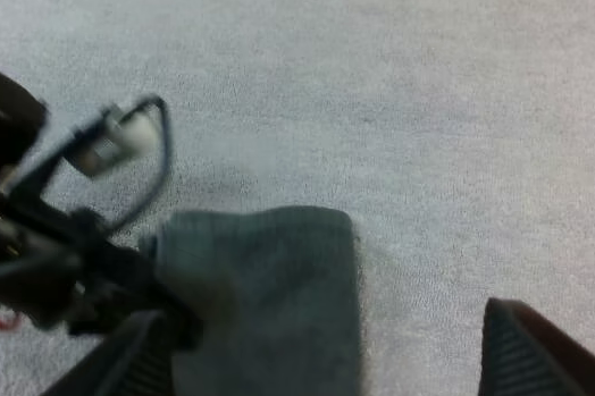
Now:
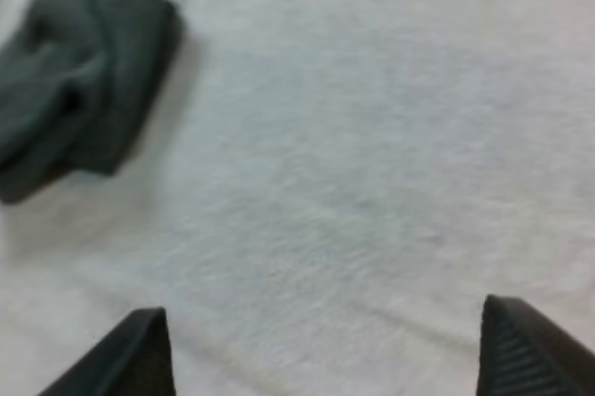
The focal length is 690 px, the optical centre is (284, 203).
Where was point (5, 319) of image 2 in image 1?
out of view
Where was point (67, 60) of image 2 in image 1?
out of view
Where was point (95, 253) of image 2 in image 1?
out of view
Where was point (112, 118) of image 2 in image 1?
out of view
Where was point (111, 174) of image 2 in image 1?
out of view
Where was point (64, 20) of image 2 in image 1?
out of view
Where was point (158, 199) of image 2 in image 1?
out of view
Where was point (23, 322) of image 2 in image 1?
out of view
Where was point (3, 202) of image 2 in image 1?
out of view
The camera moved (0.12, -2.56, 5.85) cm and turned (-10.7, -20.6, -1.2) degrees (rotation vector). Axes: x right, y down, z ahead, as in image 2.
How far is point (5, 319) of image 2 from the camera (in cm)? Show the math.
Same point in image 1: out of view, so can't triangulate
Estimated depth: about 55.5 cm
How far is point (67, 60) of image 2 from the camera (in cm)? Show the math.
Same point in image 1: out of view, so can't triangulate
Estimated depth: about 57.0 cm
